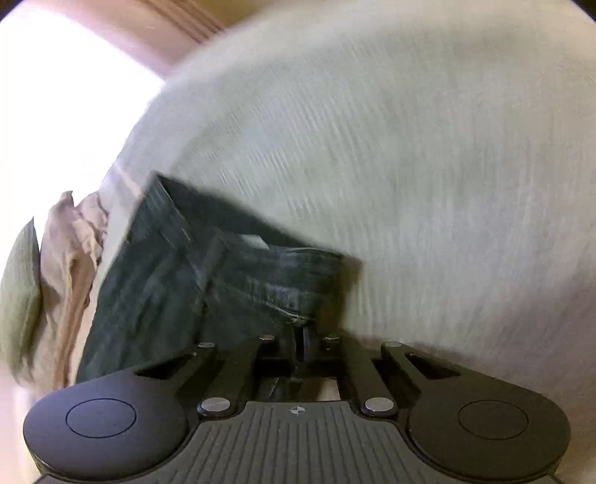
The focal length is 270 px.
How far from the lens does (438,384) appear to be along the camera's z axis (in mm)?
63

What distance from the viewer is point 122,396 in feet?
0.18

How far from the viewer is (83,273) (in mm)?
559

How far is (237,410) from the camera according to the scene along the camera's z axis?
6.0cm

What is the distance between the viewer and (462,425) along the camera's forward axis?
0.150 ft

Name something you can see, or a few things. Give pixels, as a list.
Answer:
- jeans (209, 282)
- white bedspread (447, 168)

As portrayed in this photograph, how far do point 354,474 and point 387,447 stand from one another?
1.1 centimetres

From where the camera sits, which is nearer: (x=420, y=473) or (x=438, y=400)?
(x=420, y=473)

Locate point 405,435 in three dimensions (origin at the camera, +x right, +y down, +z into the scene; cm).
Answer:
(2.6, 4.1, 4.8)

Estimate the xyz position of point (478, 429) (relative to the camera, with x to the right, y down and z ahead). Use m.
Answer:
(0.044, 0.041, 0.043)

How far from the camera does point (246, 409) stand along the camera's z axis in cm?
6.0

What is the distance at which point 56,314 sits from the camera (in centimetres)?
54.0

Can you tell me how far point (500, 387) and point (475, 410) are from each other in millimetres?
14

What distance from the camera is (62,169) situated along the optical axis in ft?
3.58

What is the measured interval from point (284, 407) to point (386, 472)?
30 millimetres

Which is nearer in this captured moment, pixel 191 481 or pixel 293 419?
pixel 191 481
